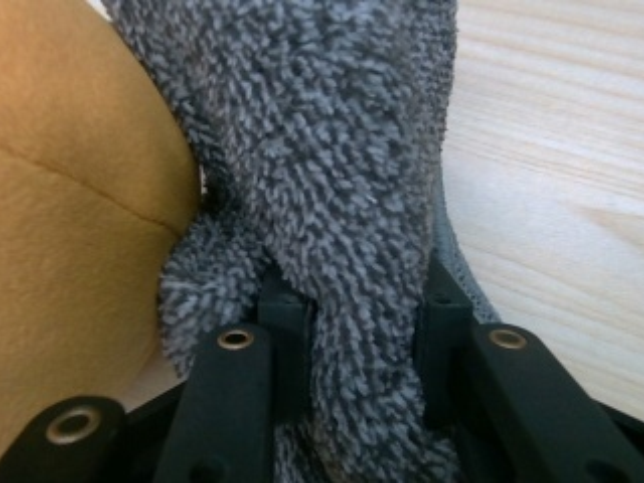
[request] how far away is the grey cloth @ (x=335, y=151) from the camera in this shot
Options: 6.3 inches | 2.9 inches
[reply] 2.9 inches
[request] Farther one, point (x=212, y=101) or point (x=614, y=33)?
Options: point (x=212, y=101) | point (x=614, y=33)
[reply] point (x=614, y=33)
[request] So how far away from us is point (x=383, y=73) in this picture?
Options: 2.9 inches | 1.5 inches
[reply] 2.9 inches
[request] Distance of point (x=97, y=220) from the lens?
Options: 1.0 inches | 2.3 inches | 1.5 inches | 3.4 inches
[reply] 3.4 inches
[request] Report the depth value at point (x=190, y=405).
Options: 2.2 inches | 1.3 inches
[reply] 2.2 inches
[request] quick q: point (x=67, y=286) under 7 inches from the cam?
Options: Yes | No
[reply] Yes
